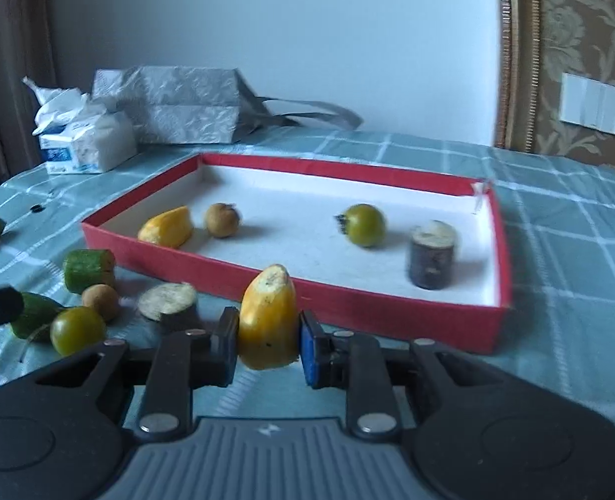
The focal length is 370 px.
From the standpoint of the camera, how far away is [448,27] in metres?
0.599

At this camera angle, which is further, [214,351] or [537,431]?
[214,351]

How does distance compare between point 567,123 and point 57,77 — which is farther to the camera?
point 57,77

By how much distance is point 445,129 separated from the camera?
0.710m

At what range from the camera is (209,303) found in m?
0.240

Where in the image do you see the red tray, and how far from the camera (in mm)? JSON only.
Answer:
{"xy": [381, 303], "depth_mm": 195}

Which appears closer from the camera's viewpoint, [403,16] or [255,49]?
[403,16]

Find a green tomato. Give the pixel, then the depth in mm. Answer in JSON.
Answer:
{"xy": [364, 225], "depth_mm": 279}

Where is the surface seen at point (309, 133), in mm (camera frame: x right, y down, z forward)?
(5, -192, 594)

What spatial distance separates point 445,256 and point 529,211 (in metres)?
0.196

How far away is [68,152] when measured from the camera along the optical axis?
453 millimetres

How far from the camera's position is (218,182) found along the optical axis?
413 millimetres

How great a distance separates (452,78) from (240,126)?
0.442 metres

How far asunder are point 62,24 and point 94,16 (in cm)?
16.2

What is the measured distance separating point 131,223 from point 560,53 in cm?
72.3

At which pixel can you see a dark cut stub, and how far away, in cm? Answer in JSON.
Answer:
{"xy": [432, 253], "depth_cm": 23.2}

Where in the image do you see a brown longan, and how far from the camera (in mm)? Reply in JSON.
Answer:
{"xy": [223, 220], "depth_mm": 294}

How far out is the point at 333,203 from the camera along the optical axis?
14.09 inches

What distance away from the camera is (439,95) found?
2.227 ft

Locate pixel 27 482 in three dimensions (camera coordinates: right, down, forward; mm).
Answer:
(-39, 35, 34)

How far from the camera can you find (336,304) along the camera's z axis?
206 millimetres
